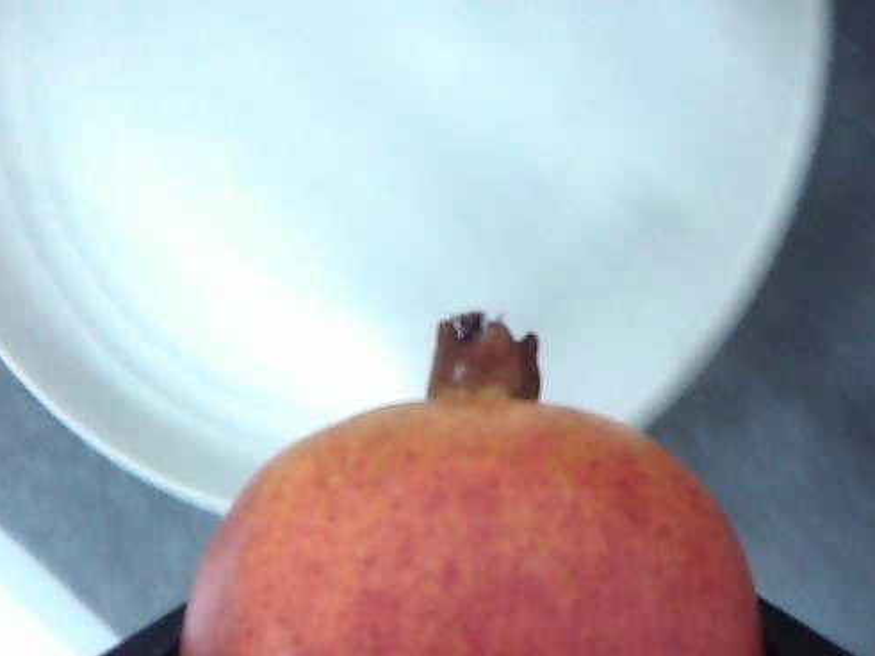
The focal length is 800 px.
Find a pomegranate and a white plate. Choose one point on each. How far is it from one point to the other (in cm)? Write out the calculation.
Pomegranate: at (473, 623), depth ≈ 7.8 cm
White plate: at (293, 195), depth ≈ 19.3 cm
Offset across the image ≈ 8.6 cm
Depth offset = 19.3 − 7.8 = 11.5 cm
Distance = √(offset across the image² + depth offset²) = √(8.6² + 11.5²) = 14.4 cm
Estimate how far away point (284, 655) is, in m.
0.08
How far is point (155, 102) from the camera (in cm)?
19.5
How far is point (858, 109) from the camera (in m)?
0.17
